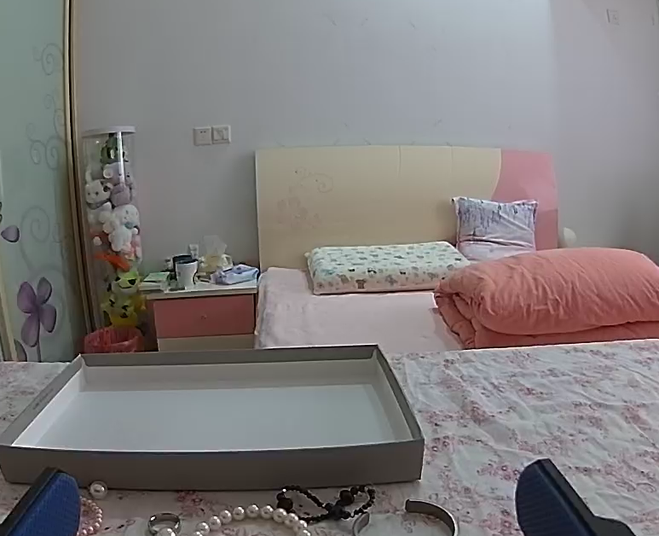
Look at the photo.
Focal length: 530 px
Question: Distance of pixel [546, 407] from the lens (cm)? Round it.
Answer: Around 46 cm

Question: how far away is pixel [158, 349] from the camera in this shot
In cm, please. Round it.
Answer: Around 220 cm

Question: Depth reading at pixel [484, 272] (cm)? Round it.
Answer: Around 147 cm

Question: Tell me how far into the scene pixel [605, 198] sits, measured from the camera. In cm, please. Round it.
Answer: Around 266 cm

